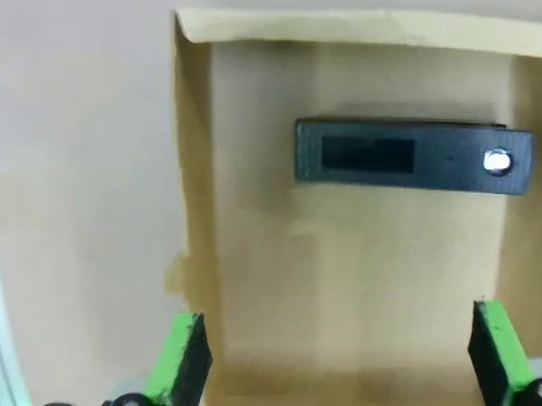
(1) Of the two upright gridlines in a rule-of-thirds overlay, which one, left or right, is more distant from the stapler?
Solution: left
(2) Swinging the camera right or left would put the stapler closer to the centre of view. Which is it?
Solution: right
